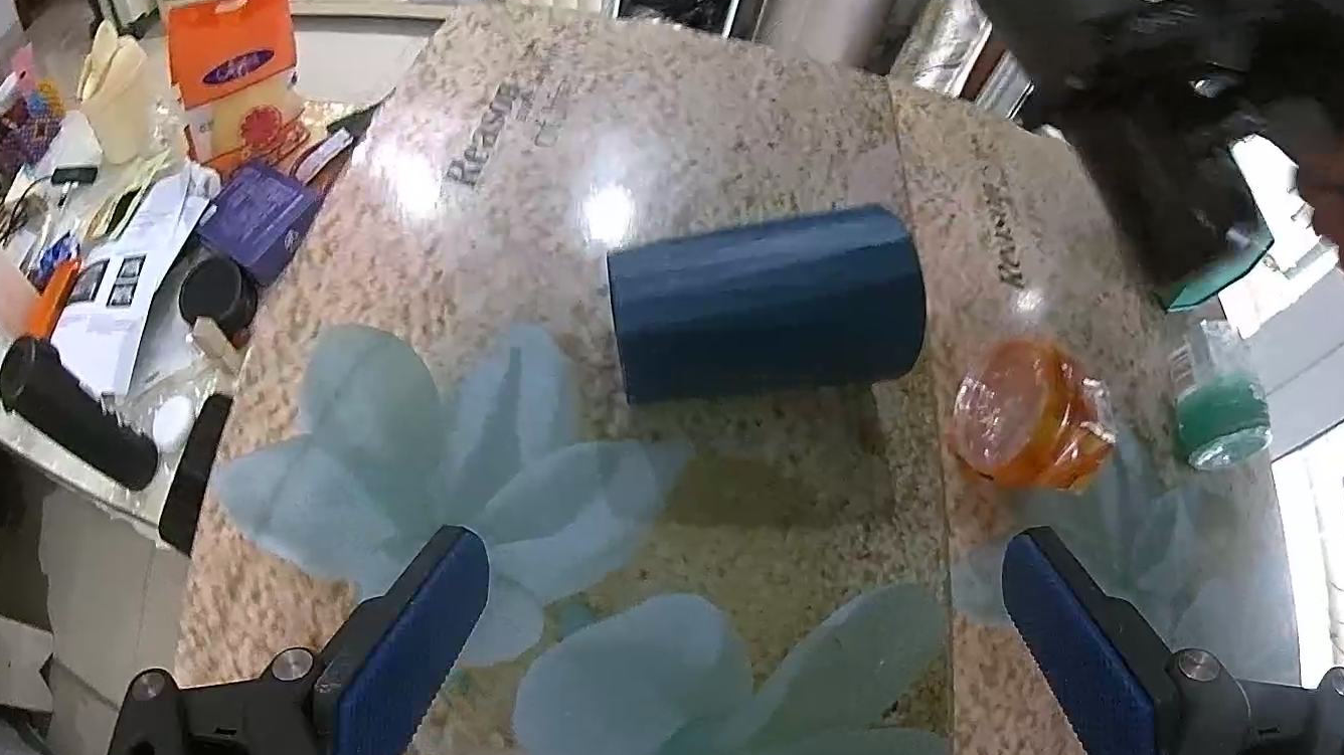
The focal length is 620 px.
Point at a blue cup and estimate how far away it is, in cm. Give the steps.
Pixel: (763, 301)
Edge pixels: (615, 334), (923, 285)
Size in the image = sqrt((923 - 615)**2 + (334 - 285)**2) = 312 px
Physical size ~ 11.8 cm
Depth = focal length * physical size / size in the image = 620 * 11.8 / 312 = 23.4 cm
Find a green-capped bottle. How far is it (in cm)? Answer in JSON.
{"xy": [1215, 406], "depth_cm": 29.8}
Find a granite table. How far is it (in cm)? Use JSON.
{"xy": [526, 250], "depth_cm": 28.3}
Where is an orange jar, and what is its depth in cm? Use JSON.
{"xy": [1029, 416], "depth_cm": 24.0}
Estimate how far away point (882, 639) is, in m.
0.235
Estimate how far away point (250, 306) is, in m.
0.489
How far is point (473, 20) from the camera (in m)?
0.362
